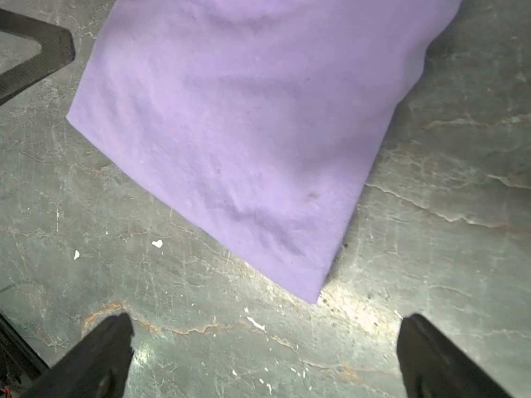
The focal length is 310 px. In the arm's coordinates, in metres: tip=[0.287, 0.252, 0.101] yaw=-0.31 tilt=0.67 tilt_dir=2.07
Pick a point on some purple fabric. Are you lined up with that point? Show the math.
Purple fabric: pixel (253, 68)
Spot straight below the gripper: (349, 248)
Error right in the picture ≈ -0.040 m
Error up in the picture ≈ 0.091 m
Picture right, in the arm's axes = (cos(yaw), sin(yaw)) = (cos(-0.31), sin(-0.31)) = (0.952, -0.305)
Picture up, in the arm's axes = (-sin(yaw), cos(yaw)) = (0.305, 0.952)
Move = error right · picture right + error up · picture up = -0.040 · (0.952, -0.305) + 0.091 · (0.305, 0.952) = (-0.010, 0.099) m
Target = tip + move = (0.287, 0.252) + (-0.010, 0.099) = (0.277, 0.351) m
Distance to move = √((-0.010)² + 0.099²) = 0.100 m
Lined up (within 0.02 m)? 0.100 ≥ 0.02, so no
